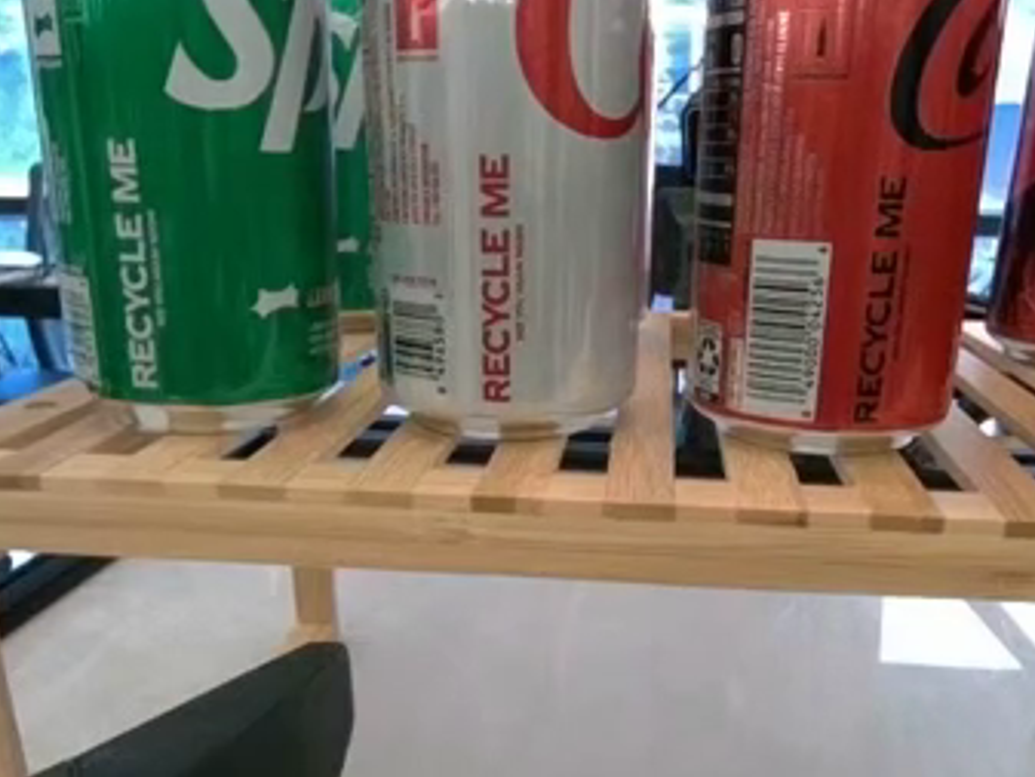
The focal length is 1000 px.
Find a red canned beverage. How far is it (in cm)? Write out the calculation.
Location: (855, 38)
Endpoints: (697, 188), (976, 210)
Size in the image = √((976 − 697)² + (210 − 188)²) = 280 px
Physical size ≈ 6.2 cm
Distance from the camera = focal length × physical size / size in the image = 1000 × 6.2 / 280 = 22.1 cm
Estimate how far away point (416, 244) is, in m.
0.22
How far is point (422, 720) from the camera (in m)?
0.45
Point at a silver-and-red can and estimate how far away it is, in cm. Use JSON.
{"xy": [511, 35], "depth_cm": 20.4}
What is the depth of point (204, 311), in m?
0.23
